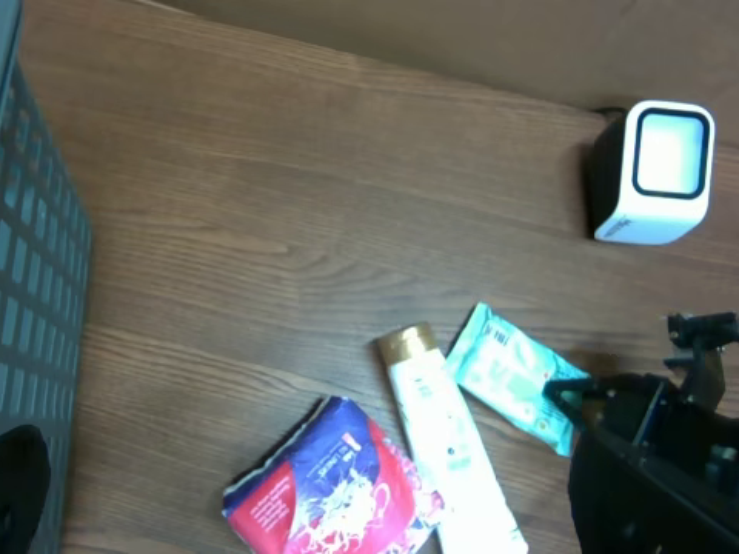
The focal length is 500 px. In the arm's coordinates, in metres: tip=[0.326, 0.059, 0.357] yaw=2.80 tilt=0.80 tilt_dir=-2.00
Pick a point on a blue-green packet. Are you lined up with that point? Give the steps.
Blue-green packet: at (502, 367)
Spot straight below the gripper: (261, 453)
Gap right in the image ≈ 0.217 m
Gap up in the image ≈ 0.076 m
Image right, in the arm's axes = (cos(yaw), sin(yaw)) = (cos(2.80), sin(2.80)) = (-0.942, 0.335)
Image up, in the arm's axes = (-sin(yaw), cos(yaw)) = (-0.335, -0.942)
Move = gap right × image right + gap up × image up = 0.217 × (-0.942, 0.335) + 0.076 × (-0.335, -0.942) = (-0.230, 0.001) m
Target = tip + move = (0.326, 0.059) + (-0.230, 0.001) = (0.096, 0.060) m
Length of the move = √((-0.230)² + 0.001²) = 0.230 m
Lined up (within 0.02 m)? 0.230 ≥ 0.02, so no
